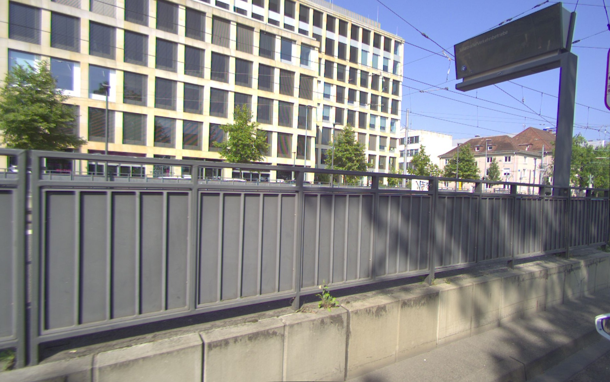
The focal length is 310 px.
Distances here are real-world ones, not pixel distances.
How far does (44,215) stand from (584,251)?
1330 cm

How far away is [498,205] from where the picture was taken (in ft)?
76.2

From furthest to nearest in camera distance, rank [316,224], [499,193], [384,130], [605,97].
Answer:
[384,130] → [499,193] → [605,97] → [316,224]

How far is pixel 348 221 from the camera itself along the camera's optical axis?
241cm

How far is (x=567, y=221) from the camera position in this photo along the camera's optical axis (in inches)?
177

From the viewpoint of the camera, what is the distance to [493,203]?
899 inches

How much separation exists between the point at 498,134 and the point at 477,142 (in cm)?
500

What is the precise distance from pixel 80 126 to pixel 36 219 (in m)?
23.8

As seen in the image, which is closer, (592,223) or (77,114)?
(592,223)

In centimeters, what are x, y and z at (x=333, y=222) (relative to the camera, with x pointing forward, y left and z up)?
(231, -19, -20)

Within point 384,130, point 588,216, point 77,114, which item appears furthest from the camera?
point 384,130

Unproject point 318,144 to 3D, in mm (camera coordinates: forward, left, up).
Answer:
(54284, -1874, 8128)

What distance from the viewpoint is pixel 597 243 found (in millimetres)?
5053

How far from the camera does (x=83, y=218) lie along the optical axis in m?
9.60

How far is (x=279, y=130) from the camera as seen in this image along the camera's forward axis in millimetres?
38860

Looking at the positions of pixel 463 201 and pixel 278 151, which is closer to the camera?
pixel 463 201

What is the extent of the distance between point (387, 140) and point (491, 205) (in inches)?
1663

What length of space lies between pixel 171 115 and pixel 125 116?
4187mm

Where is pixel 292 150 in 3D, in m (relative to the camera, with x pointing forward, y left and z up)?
(39.66, 1.95, 5.17)

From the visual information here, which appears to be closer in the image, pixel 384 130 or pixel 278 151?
pixel 278 151

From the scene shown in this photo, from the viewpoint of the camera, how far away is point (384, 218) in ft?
8.57

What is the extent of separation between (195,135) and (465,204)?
26.8 m

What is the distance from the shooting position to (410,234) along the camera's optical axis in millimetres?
2757
